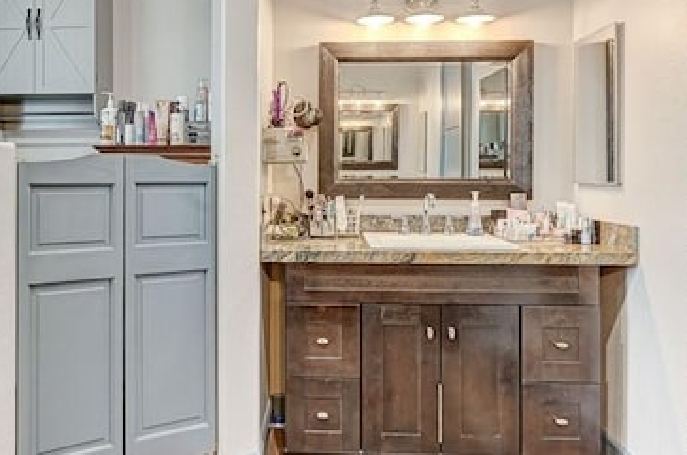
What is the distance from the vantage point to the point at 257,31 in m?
2.48

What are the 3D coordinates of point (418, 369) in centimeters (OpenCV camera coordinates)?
(30, 58, 275)

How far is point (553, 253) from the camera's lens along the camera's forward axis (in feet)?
8.84

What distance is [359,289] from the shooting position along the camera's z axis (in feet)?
8.89

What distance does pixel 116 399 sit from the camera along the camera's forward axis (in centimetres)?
233

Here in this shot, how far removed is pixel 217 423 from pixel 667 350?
1712mm

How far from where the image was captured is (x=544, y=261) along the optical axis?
269cm

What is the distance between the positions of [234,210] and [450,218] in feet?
4.23

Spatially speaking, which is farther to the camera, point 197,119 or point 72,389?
point 197,119

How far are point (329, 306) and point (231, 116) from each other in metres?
0.90

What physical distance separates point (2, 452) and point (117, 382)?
0.44 m

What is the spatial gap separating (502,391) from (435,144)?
4.09 ft

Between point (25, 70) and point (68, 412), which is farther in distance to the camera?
point (25, 70)

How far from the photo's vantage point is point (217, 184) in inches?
97.9

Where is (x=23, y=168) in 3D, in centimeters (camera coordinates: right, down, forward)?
(-108, -20, 203)

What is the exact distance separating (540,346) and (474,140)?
43.4 inches

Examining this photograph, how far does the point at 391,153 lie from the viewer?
3.31 m

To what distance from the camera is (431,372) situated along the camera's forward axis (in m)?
2.76

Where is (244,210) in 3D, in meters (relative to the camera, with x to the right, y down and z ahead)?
(-0.40, -0.07, 2.53)

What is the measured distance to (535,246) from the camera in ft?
9.47
